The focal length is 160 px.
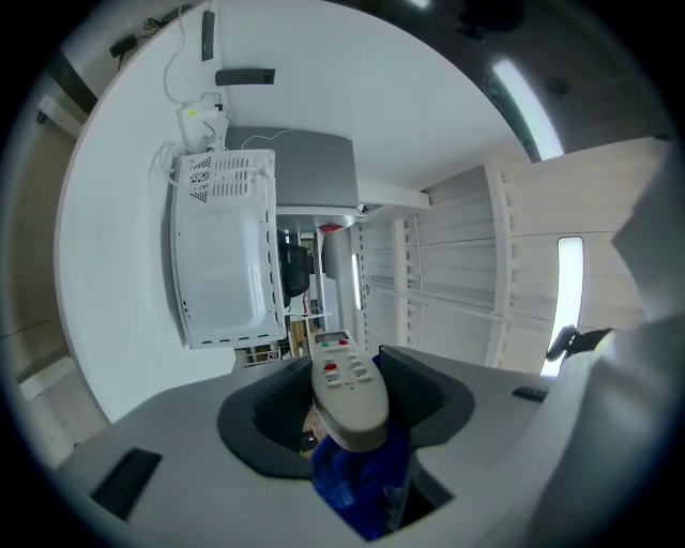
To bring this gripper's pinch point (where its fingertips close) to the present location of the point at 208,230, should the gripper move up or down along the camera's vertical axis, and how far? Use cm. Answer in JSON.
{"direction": "up", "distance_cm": 13.8}

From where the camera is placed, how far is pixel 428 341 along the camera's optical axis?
7.425ft

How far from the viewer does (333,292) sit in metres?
4.45

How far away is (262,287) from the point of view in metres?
0.33

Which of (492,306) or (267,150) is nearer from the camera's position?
(267,150)

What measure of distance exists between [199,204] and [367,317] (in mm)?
4068

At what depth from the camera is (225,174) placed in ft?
0.91

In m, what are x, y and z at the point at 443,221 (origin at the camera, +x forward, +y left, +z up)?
(1.848, -1.270, 0.654)

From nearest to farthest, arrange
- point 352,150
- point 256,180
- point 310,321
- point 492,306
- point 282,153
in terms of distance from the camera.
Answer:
1. point 256,180
2. point 282,153
3. point 352,150
4. point 492,306
5. point 310,321

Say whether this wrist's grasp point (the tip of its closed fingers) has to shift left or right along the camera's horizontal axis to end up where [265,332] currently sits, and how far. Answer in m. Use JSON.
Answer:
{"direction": "left", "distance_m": 0.190}

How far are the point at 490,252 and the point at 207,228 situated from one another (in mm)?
2120

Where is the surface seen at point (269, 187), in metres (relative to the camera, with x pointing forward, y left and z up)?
(0.321, 0.170, 0.189)

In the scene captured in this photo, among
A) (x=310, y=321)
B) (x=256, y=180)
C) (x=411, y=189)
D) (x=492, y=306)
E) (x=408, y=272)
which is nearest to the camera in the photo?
(x=256, y=180)

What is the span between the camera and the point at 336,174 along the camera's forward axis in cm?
87.2

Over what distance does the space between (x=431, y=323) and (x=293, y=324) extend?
107.07 inches

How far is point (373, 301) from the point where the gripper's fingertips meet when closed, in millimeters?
3685

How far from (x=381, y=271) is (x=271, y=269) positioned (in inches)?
120.04

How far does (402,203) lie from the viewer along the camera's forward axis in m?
1.77

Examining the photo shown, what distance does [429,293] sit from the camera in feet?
7.18

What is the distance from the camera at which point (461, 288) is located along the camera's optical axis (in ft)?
5.64

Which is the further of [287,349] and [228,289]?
[287,349]

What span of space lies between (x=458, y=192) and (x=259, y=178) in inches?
82.86

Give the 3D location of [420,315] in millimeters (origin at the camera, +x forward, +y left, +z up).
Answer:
(2419, -1207, -702)

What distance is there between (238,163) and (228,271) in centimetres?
24.3

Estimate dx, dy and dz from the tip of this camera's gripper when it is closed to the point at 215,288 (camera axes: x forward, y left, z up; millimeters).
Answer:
(167, 271, 19)

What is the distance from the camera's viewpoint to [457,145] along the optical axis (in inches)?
35.08

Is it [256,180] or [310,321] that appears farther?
[310,321]
